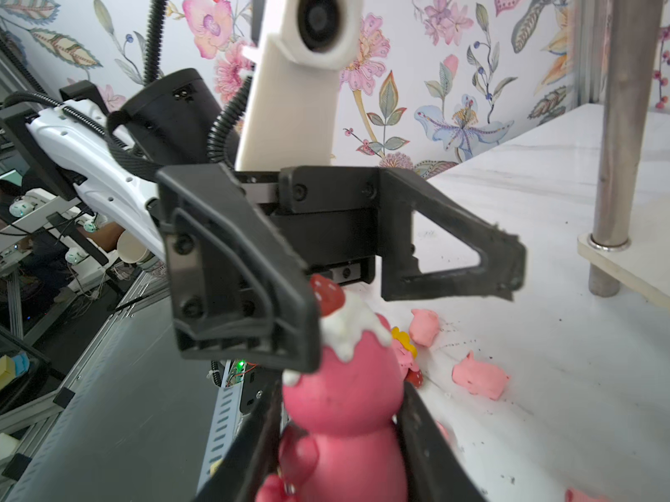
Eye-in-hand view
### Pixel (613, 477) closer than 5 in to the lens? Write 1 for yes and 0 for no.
0

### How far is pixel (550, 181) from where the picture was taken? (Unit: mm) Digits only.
463

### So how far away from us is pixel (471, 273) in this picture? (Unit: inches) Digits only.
4.2

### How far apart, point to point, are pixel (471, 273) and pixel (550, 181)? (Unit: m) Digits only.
0.485

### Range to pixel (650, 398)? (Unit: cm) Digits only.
23.4

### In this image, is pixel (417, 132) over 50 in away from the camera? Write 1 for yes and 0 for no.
0

